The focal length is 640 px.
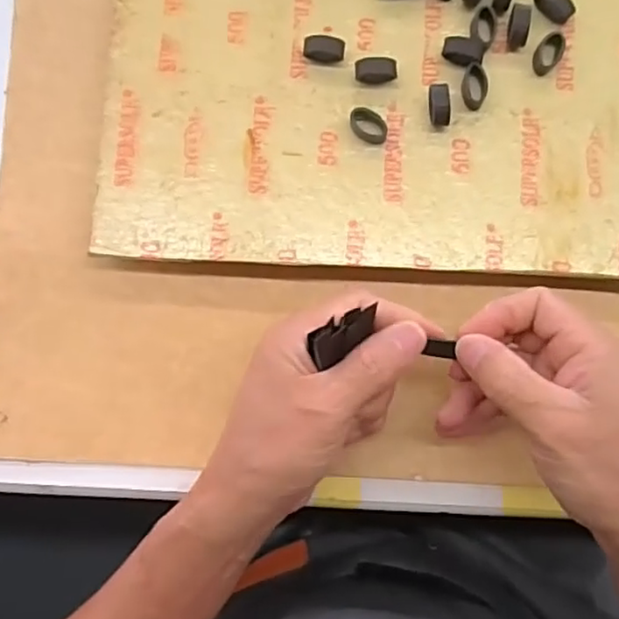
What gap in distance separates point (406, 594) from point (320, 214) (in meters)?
0.239

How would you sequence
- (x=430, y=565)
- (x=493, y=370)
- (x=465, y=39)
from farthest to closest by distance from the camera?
(x=430, y=565)
(x=465, y=39)
(x=493, y=370)

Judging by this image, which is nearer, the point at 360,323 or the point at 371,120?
the point at 360,323

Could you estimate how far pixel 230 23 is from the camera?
13.91 inches

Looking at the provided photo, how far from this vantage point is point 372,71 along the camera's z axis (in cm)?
33.9

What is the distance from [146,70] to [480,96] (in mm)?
183

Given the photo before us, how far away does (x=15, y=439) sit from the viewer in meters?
0.359

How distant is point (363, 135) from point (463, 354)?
0.430 feet

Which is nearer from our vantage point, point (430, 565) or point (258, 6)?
point (258, 6)

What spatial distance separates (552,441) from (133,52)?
0.295 meters

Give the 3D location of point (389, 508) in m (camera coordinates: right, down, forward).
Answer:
(0.044, 0.110, 0.353)

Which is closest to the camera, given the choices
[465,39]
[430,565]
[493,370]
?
[493,370]

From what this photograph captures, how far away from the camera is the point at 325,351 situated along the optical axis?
0.927ft

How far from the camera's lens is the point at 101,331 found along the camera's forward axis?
36.3 cm

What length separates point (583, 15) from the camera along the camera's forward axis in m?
0.347

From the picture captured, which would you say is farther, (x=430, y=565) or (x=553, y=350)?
(x=430, y=565)

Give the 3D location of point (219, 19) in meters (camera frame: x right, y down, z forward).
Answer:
(-0.050, -0.161, 0.355)

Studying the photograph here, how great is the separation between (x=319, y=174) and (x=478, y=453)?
0.577 feet

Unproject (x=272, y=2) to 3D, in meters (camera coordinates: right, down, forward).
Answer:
(-0.020, -0.171, 0.353)

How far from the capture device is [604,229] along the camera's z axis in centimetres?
33.7

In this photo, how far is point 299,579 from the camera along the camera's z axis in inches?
17.05

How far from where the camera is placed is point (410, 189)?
34.1 cm

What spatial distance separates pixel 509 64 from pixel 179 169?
0.189 m
